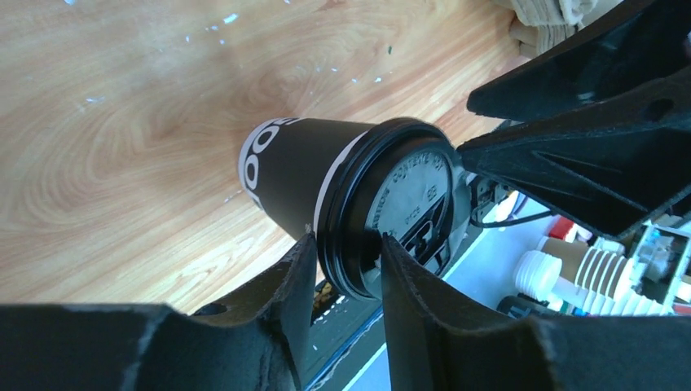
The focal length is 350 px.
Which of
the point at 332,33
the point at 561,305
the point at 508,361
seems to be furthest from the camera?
the point at 561,305

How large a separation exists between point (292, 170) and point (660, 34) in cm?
16.5

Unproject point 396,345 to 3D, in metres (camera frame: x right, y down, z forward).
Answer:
(0.014, 0.045, 0.106)

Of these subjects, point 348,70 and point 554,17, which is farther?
point 554,17

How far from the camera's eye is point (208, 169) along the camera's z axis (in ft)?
0.680

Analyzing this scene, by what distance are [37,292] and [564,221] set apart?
0.892 m

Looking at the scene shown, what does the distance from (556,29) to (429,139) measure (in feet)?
0.967

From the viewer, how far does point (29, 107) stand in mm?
146

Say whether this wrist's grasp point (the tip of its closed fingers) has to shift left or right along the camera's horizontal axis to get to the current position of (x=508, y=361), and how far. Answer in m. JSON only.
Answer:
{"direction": "right", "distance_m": 0.020}

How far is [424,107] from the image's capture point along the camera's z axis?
1.096 ft

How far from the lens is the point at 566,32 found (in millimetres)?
340

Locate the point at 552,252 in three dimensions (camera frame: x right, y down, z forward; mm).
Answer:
(424, 114, 738)

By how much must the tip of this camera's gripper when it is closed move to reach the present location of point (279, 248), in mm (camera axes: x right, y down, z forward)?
(-53, 19, 114)

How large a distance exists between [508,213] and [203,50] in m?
0.524

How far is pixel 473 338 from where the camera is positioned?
4.5cm

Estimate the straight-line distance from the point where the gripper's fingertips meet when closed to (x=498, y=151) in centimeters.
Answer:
7.7

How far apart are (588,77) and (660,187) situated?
63 millimetres

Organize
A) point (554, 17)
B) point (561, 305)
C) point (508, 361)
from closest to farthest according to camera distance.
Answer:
point (508, 361), point (554, 17), point (561, 305)

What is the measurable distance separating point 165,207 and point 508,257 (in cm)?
61.5

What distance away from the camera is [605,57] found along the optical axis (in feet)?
0.511

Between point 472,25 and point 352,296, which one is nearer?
point 352,296

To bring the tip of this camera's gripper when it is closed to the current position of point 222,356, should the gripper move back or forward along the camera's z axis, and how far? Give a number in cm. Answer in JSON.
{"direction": "back", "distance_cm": 10.2}

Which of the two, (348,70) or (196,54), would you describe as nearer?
(196,54)

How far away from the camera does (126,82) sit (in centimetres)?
16.6

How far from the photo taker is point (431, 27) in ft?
1.001

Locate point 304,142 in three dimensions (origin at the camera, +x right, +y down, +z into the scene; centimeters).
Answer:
(-2.3, -2.7, 17.2)

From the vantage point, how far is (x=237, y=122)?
211 mm
